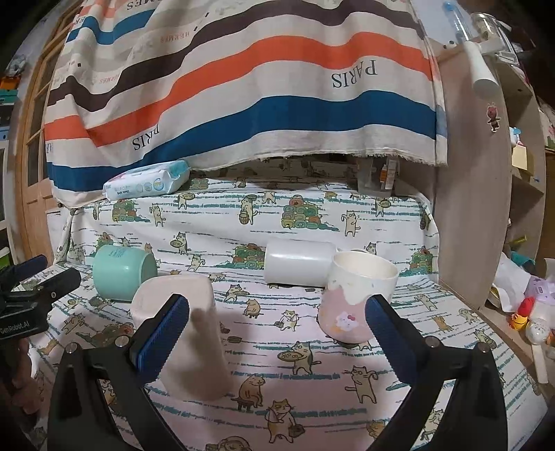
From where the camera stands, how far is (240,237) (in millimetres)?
405

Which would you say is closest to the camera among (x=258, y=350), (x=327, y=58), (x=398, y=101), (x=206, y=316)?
(x=206, y=316)

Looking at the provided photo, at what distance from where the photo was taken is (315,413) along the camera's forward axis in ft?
0.44

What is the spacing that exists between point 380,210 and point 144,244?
0.52m

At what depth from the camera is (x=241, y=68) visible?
0.33m

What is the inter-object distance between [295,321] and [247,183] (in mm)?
324

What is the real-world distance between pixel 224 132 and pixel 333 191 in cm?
25.7

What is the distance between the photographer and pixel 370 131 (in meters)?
0.30

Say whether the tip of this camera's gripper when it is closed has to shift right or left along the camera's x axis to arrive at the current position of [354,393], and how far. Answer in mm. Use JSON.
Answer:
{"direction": "right", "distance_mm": 71}

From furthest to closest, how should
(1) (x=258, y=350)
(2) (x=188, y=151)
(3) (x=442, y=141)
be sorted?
(2) (x=188, y=151) > (3) (x=442, y=141) > (1) (x=258, y=350)

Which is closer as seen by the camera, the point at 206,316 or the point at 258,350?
the point at 206,316

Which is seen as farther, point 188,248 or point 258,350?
point 188,248

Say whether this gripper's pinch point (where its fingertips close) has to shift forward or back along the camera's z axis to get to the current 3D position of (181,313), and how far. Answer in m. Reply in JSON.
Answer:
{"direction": "back", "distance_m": 0.034}

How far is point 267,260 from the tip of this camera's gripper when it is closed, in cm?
20.1

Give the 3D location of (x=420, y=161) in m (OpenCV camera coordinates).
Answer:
(0.261, -0.133, 0.309)

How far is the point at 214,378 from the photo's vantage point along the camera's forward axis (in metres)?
0.14

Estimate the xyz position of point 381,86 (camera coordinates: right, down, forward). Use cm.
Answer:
(17.8, -25.3, 26.8)

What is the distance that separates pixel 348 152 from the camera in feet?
1.27

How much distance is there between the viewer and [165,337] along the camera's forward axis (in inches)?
2.95

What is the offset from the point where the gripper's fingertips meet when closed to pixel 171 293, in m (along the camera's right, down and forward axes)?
(-0.080, 0.008, 0.011)

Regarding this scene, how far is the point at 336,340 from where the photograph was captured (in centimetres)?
22.8

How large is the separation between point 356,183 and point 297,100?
0.25m

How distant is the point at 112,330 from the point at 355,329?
313mm

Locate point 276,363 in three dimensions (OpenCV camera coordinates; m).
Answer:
(-0.001, 0.137, 0.197)

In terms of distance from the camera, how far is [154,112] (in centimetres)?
41.5

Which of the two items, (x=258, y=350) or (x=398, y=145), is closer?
(x=258, y=350)

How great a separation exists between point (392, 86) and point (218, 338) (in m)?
0.43
